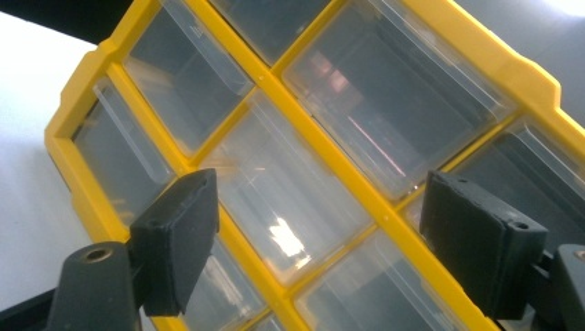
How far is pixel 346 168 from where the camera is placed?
0.603ft

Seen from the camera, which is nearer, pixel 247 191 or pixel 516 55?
pixel 516 55

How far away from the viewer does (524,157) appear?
0.505ft

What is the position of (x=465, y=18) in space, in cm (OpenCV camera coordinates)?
(9.2, -7.7, 15.7)

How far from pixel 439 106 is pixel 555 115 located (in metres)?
0.05

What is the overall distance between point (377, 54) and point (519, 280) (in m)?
0.15

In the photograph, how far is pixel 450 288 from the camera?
0.534 feet

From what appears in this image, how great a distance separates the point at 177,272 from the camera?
7.0 cm

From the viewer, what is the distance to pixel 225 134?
0.738ft

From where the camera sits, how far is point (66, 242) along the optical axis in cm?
24.5

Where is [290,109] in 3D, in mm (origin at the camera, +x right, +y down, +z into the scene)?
(-1, -37, 197)

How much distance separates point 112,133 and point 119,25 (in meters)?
0.09

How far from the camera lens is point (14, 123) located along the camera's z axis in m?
0.29

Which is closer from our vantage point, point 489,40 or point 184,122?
point 489,40

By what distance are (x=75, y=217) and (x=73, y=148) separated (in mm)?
68

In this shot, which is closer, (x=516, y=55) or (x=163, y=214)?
(x=163, y=214)

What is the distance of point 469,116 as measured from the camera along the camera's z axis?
163mm
